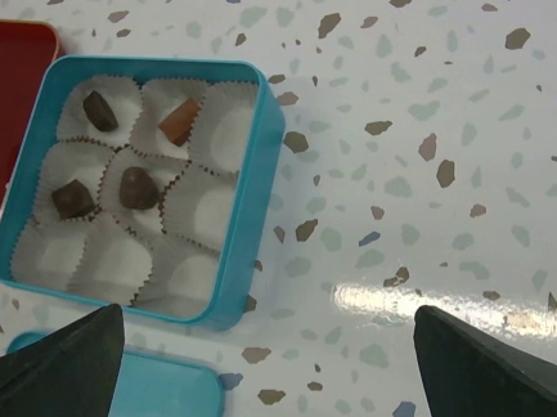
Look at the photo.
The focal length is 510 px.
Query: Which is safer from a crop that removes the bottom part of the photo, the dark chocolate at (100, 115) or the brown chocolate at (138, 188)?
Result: the dark chocolate
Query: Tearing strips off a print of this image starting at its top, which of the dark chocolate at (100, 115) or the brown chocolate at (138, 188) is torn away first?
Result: the dark chocolate
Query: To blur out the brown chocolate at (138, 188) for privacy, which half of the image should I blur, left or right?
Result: left
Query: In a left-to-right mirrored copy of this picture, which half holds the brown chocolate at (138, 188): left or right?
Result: right
